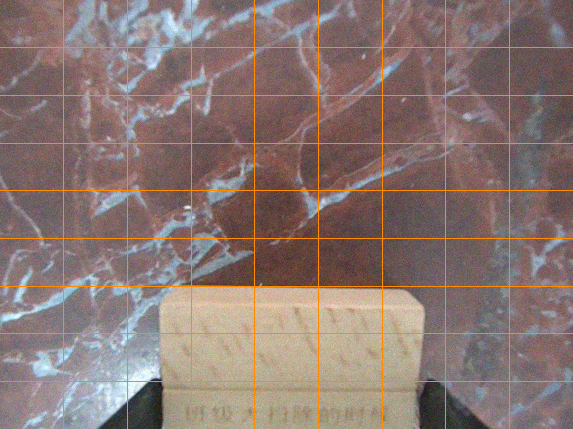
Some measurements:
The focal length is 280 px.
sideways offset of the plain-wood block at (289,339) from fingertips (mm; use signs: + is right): 1
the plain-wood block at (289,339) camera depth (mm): 80
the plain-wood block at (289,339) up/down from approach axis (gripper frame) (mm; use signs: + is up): 26
